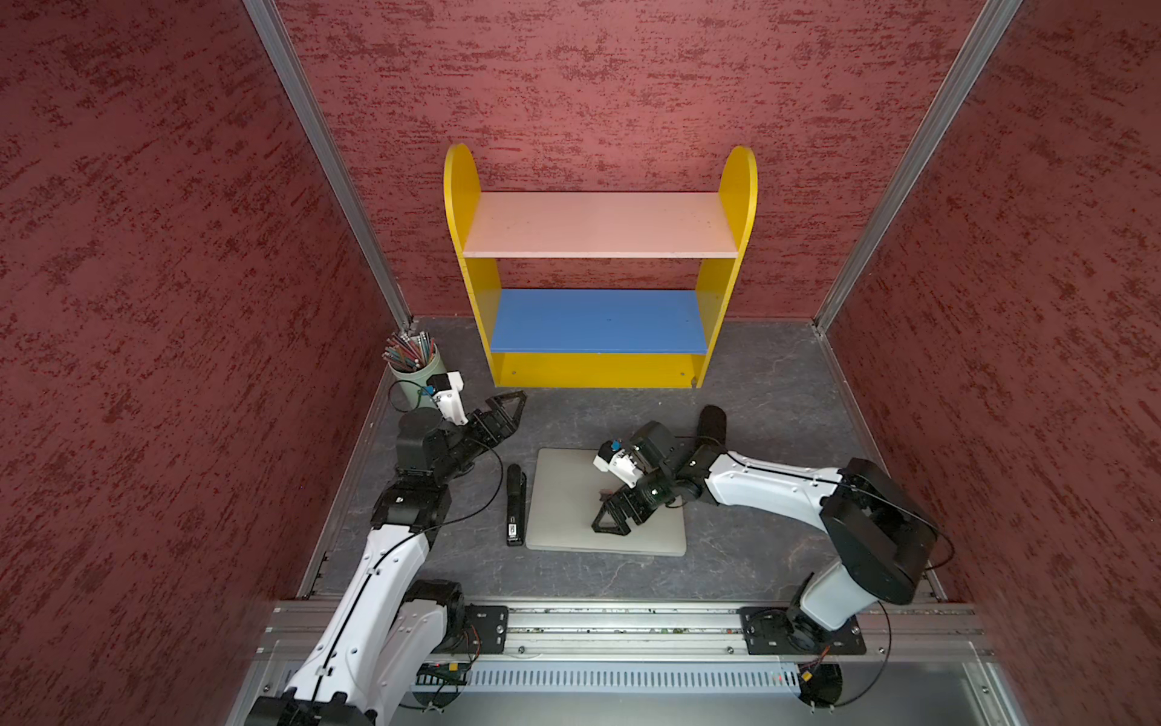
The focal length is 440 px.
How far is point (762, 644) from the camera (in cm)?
74.0
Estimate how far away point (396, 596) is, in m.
0.50
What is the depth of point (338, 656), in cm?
42.3
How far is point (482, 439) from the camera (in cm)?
68.5
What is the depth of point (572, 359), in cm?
112.7
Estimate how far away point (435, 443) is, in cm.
58.6
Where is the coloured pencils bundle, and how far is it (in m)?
(410, 352), 0.985 m
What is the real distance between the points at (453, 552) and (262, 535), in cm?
31.6
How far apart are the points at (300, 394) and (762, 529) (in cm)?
93.4
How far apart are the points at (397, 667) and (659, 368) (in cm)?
78.7
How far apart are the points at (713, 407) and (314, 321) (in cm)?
87.9
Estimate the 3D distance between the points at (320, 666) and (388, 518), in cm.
16.1
